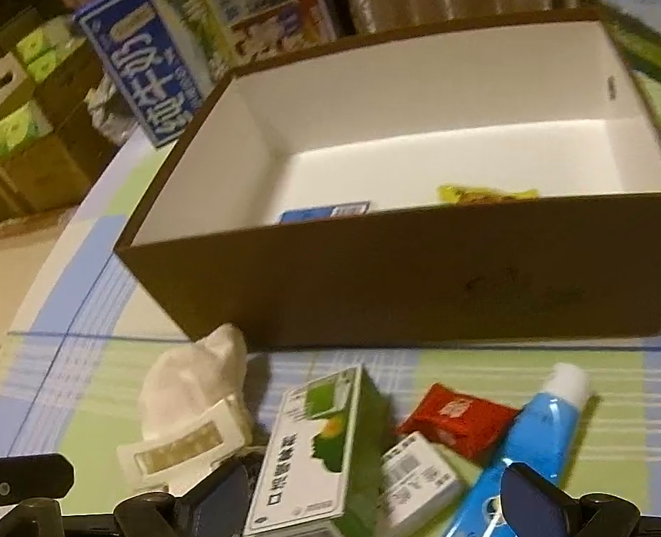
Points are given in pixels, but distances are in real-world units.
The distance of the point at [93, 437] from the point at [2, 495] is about 10 inches.
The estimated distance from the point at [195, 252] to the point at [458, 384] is 7 inches.
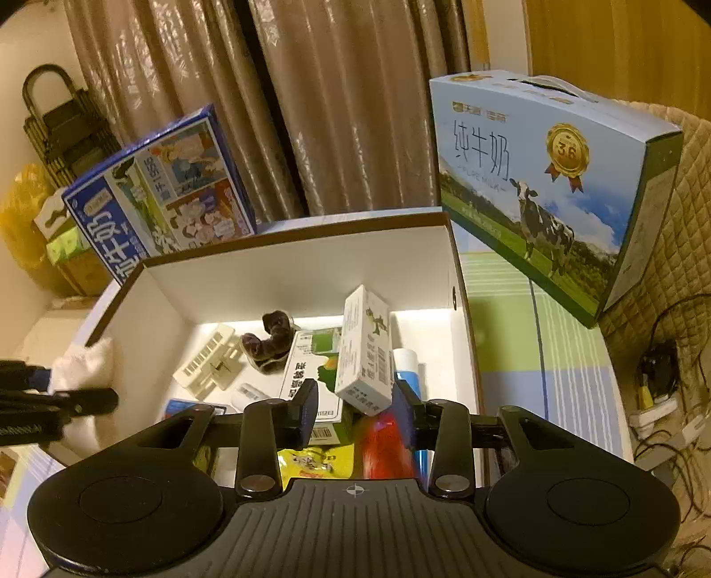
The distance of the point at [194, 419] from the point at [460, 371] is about 9 inches.
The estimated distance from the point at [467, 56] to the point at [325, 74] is 21 inches.
